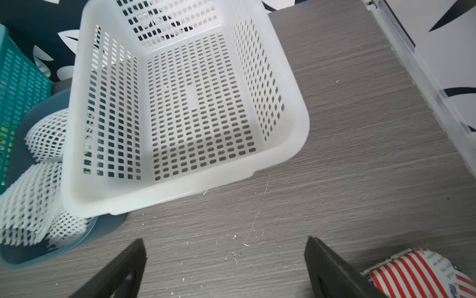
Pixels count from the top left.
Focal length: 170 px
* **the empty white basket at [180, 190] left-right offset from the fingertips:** 4.5 cm left
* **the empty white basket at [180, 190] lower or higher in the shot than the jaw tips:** higher
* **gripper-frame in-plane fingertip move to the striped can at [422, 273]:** 18.7 cm right, then 8.4 cm down
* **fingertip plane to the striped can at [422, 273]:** 3.4 cm
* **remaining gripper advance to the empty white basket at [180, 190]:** 5.7 cm
